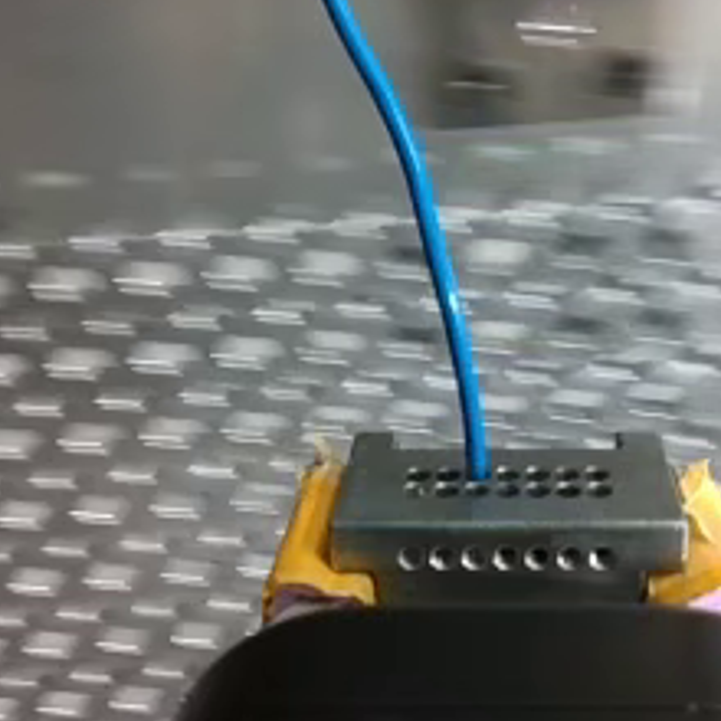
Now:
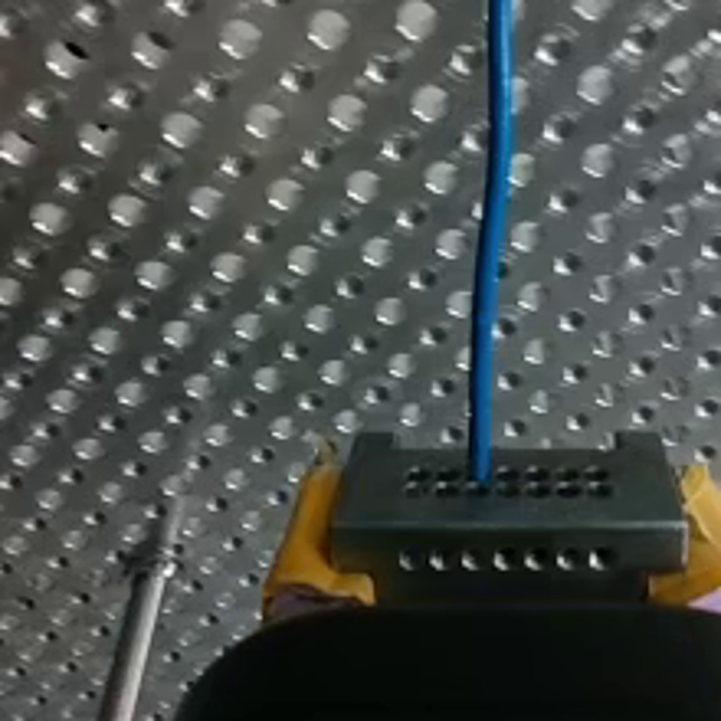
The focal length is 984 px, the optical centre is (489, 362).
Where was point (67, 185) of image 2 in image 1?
out of view
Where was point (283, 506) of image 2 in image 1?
out of view
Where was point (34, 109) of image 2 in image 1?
out of view
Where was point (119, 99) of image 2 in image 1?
out of view
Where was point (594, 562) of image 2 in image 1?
moved
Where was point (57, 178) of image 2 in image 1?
out of view
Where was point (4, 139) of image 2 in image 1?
out of view
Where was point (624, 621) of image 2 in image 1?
on the gripper
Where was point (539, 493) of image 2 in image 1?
on the gripper
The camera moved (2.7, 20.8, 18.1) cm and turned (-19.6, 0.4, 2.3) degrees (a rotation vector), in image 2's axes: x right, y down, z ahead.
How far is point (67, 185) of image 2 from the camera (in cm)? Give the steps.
Same point in image 1: out of view, so can't triangulate
Estimated depth ≈ 24.6 cm
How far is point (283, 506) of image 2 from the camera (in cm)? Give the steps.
Same point in image 1: out of view, so can't triangulate
Estimated depth ≈ 32.4 cm
